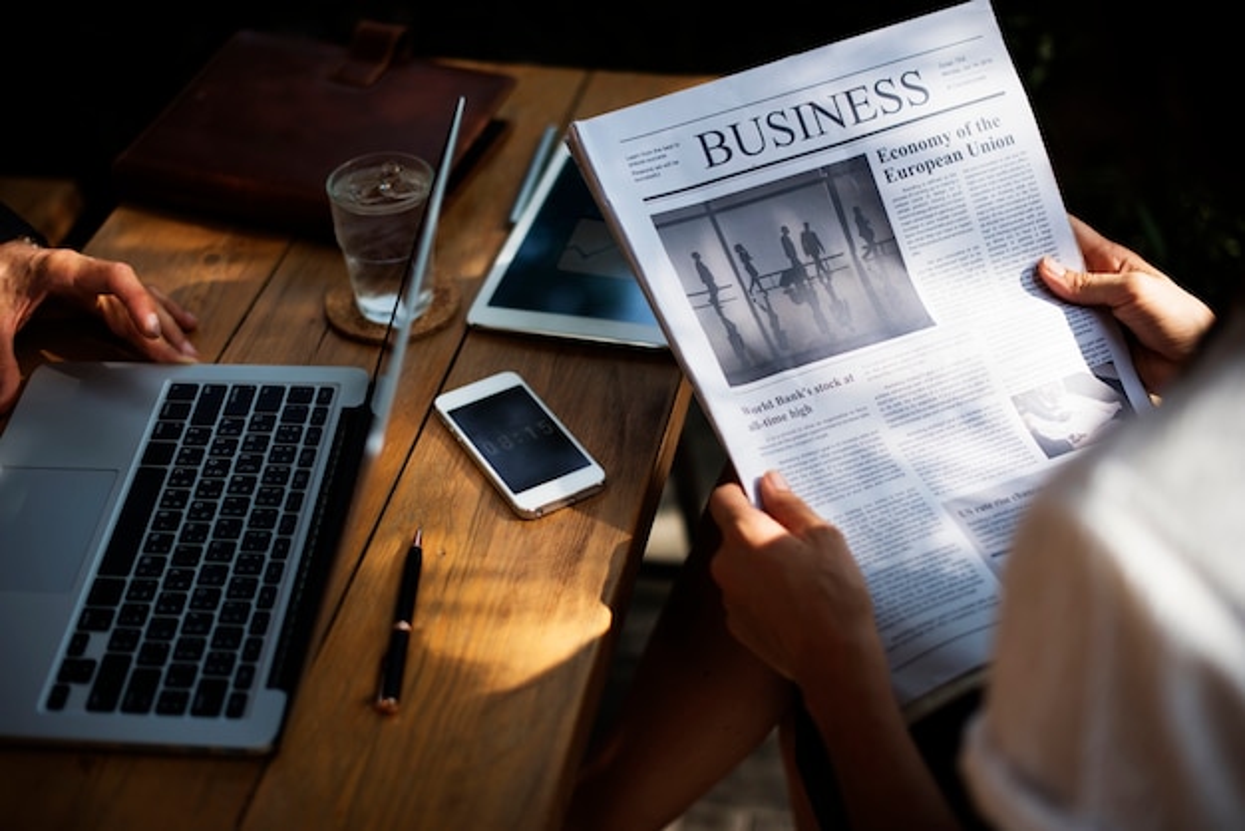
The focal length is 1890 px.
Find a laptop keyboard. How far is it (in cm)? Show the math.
Location: (197, 553)
Endpoints: (126, 712), (273, 386)
Span in pixels = √((273 − 126)² + (712 − 386)²) = 358 px
Real span ≈ 22.0 cm
Distance = focal length × real span / span in pixels = 1890 × 22.0 / 358 = 116.1 cm
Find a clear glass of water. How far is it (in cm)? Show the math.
Location: (380, 227)
Endpoints: (378, 154), (384, 325)
Span in pixels = √((384 − 378)² + (325 − 154)²) = 171 px
Real span ≈ 12.1 cm
Distance = focal length × real span / span in pixels = 1890 × 12.1 / 171 = 133.7 cm
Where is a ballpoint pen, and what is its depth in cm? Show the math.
Location: (400, 629)
Endpoints: (384, 712), (420, 529)
Span in pixels = √((420 − 384)² + (712 − 529)²) = 187 px
Real span ≈ 11.1 cm
Distance = focal length × real span / span in pixels = 1890 × 11.1 / 187 = 112.2 cm
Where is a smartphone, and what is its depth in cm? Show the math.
Location: (520, 444)
Endpoints: (458, 388), (583, 498)
Span in pixels = √((583 − 458)² + (498 − 388)²) = 167 px
Real span ≈ 11.0 cm
Distance = focal length × real span / span in pixels = 1890 × 11.0 / 167 = 124.5 cm
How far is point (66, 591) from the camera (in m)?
1.14
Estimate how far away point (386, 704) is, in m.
1.10
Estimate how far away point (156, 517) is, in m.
1.19
